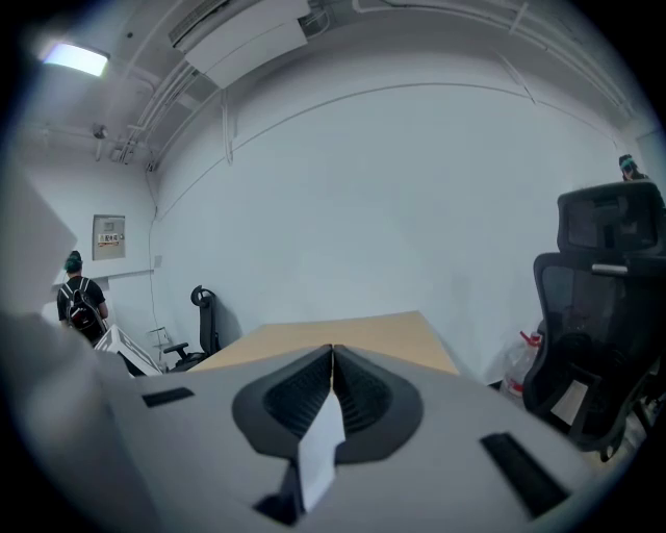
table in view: Yes
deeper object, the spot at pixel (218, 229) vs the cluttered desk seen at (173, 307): No cluttered desk in this image
